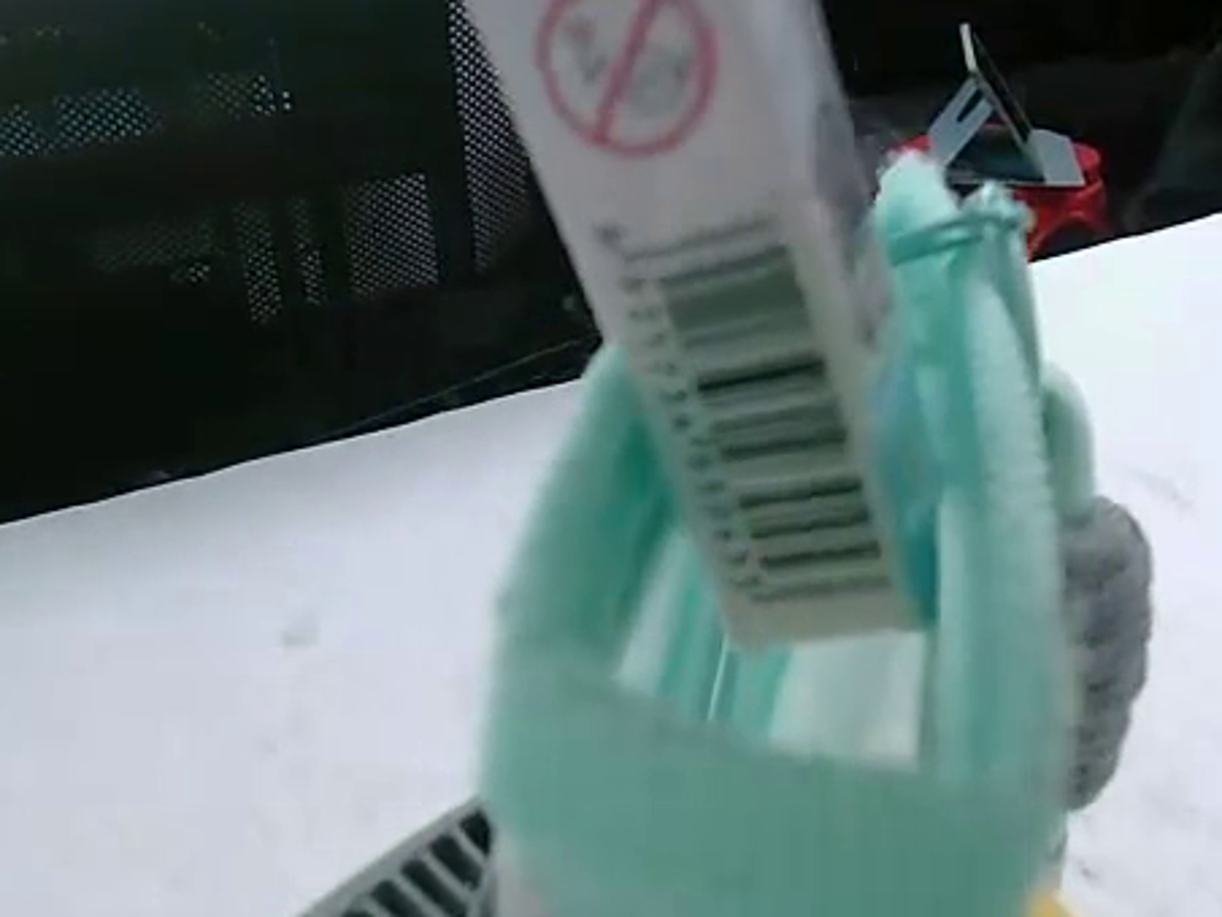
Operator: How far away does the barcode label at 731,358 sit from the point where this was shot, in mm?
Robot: 79
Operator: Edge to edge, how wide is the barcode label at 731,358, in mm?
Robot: 12
